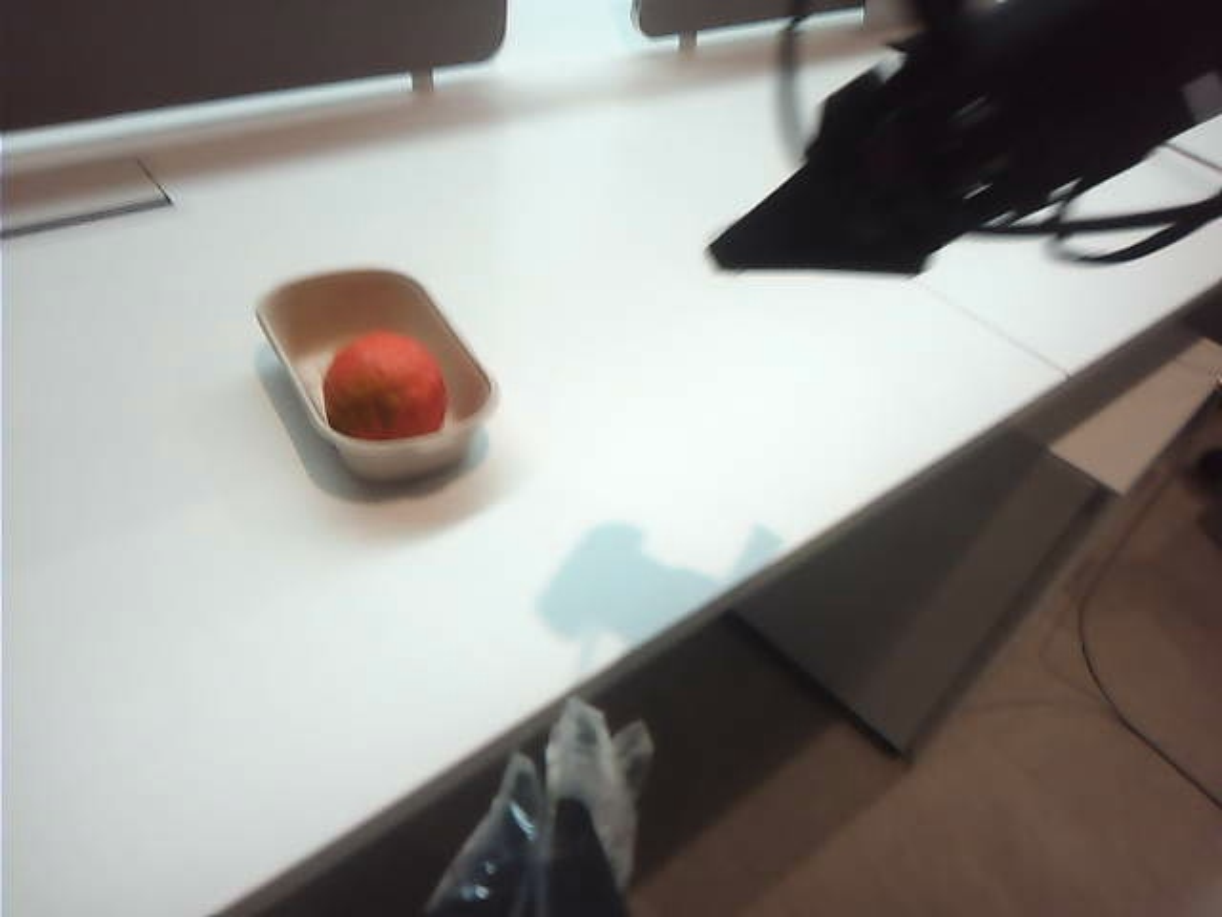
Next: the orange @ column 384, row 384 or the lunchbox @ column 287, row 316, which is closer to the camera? the orange
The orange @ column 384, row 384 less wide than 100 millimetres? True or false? true
